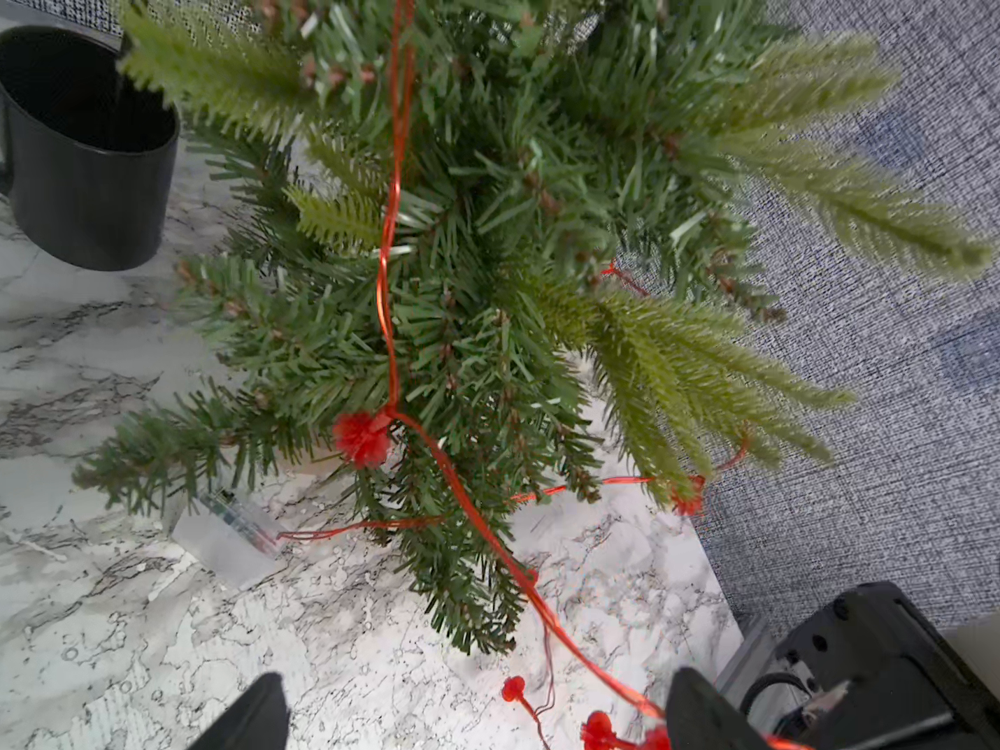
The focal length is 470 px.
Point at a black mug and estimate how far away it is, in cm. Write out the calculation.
Location: (87, 159)
Edges: (1, 192), (105, 45)
Size in pixels = √((105 − 1)² + (192 − 45)²) = 180 px
True size ≈ 10.2 cm
Depth = focal length × true size / size in pixels = 470 × 10.2 / 180 = 26.6 cm
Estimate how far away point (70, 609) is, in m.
0.243
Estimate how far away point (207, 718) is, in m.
0.261
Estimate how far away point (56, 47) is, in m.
0.257
